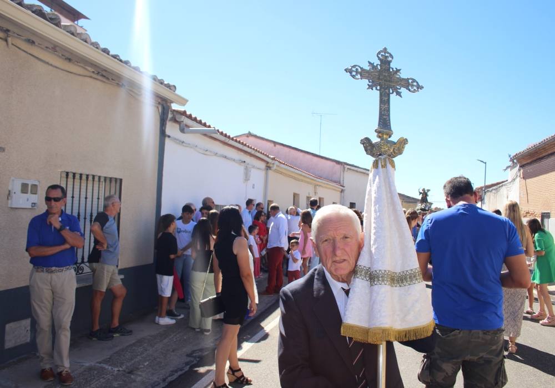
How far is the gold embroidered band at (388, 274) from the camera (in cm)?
189.0
